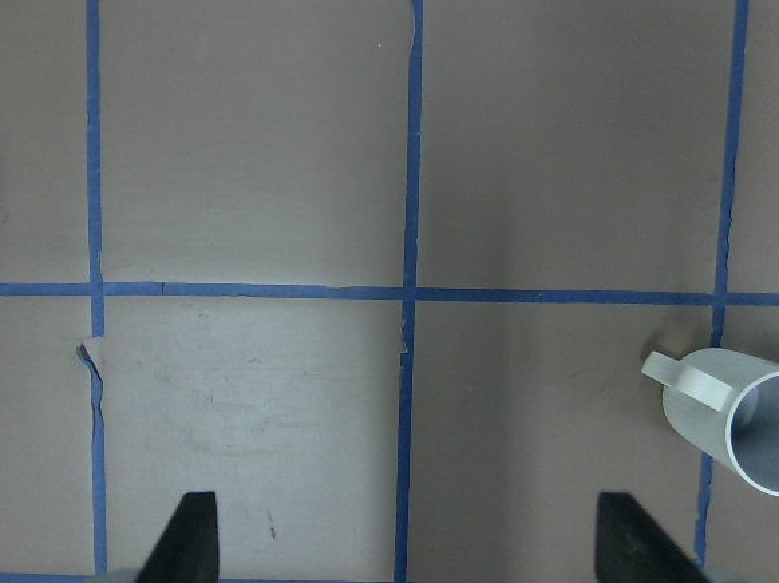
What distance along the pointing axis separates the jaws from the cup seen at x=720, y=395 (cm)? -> 23.9 cm
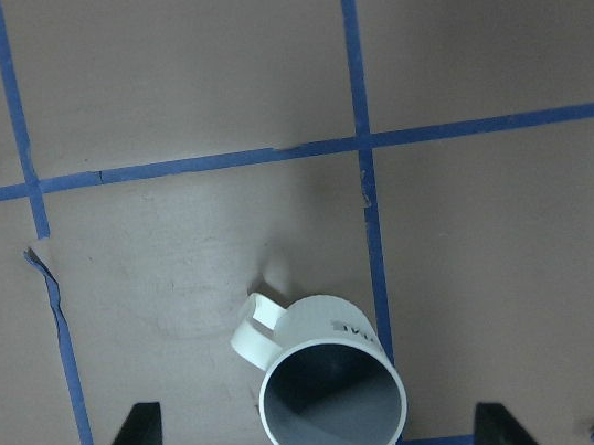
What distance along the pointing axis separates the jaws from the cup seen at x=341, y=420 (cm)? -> 17.9 cm
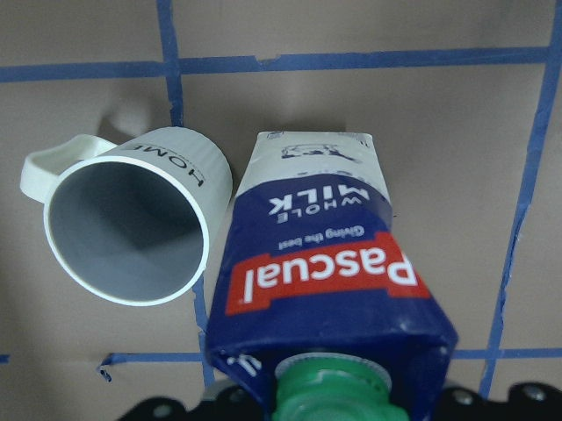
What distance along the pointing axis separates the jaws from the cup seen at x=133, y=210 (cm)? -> 13.1 cm
